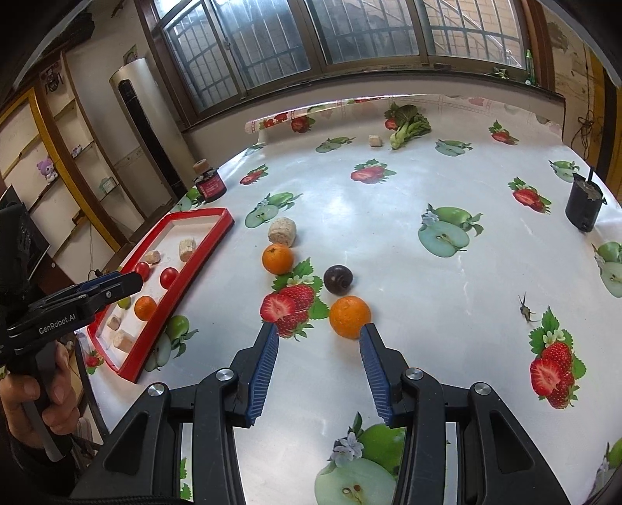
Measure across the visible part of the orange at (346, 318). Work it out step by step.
Physical size ≈ 3.3 cm
Edge pixels: (336, 332), (361, 299)
Size in pixels = sqrt((361 - 336)^2 + (332 - 299)^2) = 41 px
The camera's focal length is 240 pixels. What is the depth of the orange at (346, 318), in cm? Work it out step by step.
Distance = focal length * physical size / size in pixels = 240 * 3.3 / 41 = 19.3 cm
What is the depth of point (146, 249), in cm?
39.4
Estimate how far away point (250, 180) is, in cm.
48.3
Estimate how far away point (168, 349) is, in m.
0.236
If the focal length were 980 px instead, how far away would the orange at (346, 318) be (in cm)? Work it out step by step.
Distance = focal length * physical size / size in pixels = 980 * 3.3 / 41 = 78.9 cm
